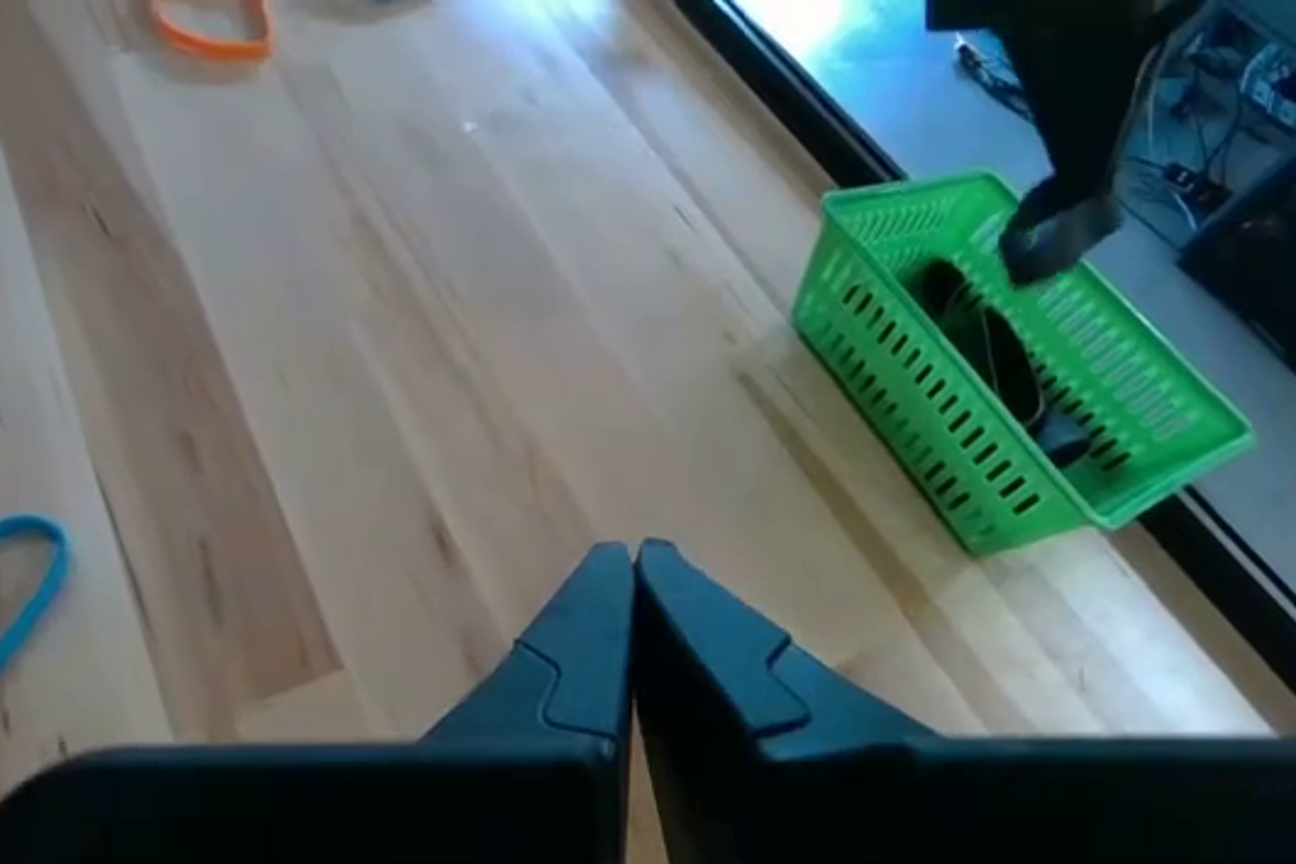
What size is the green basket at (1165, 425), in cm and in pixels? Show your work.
Physical span ≈ 14.7 cm
Edges: (825, 203), (1136, 513)
Span in the image = √((1136 − 825)² + (513 − 203)²) = 439 px
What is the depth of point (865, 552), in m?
0.285
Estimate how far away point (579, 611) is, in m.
0.080
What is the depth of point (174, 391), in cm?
24.5
